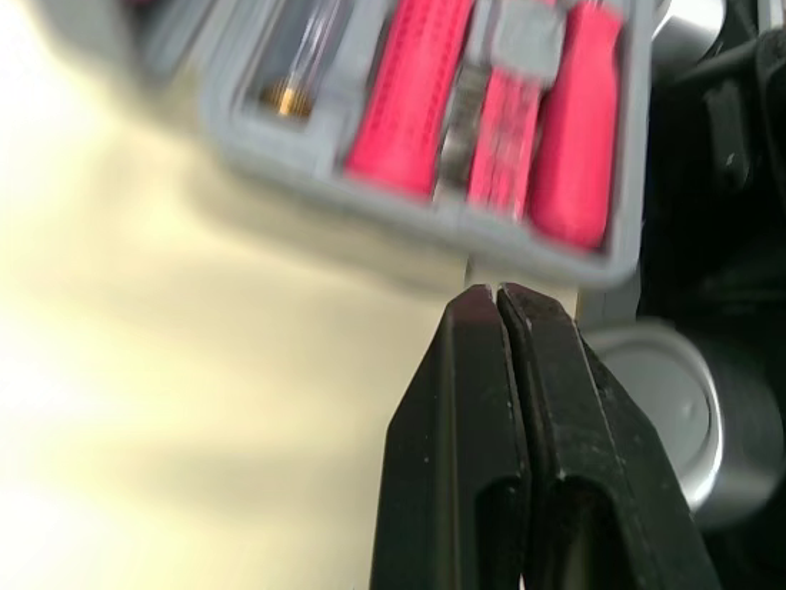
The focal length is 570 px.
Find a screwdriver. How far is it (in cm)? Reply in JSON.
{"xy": [393, 155], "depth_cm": 14.7}
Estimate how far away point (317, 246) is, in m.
0.155
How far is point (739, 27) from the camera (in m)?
0.319
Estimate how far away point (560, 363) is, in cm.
6.8
